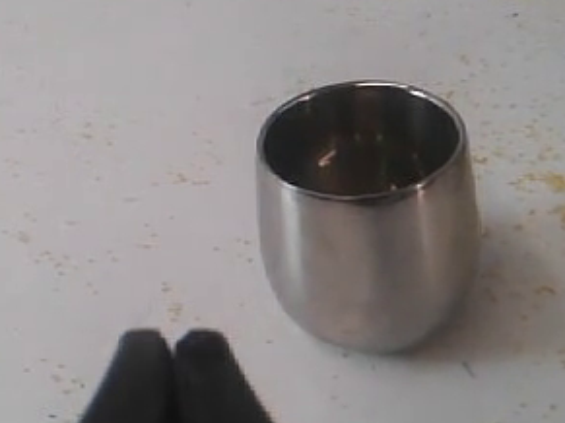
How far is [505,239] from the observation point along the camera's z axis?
37.5 cm

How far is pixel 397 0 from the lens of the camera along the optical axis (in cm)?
54.3

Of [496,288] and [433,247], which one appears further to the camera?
[496,288]

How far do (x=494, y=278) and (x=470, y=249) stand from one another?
0.136 ft

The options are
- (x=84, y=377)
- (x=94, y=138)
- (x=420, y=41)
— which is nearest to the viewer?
(x=84, y=377)

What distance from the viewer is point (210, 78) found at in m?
0.496

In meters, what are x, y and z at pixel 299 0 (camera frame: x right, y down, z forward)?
(0.010, -0.123, 0.556)

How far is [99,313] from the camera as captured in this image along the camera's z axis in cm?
36.0

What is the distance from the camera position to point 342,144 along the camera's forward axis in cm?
34.6

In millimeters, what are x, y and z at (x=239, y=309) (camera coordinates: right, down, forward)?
(-16, 36, 355)

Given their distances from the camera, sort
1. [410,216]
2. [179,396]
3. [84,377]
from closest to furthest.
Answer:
[179,396] → [410,216] → [84,377]

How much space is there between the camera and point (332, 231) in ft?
0.965

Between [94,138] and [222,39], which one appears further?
[222,39]

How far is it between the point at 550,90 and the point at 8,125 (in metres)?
0.264

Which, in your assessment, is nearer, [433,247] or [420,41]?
[433,247]

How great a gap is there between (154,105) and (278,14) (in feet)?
0.356

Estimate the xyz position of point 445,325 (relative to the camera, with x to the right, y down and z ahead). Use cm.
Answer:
(5.5, 3.8, 34.1)

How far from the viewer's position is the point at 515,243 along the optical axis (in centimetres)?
37.2

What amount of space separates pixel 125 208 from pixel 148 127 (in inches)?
2.59

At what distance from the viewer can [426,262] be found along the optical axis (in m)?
0.304

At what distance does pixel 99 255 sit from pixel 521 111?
19.8 cm

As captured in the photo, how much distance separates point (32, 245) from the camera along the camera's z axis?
1.303 feet

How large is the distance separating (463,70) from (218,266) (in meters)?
0.175
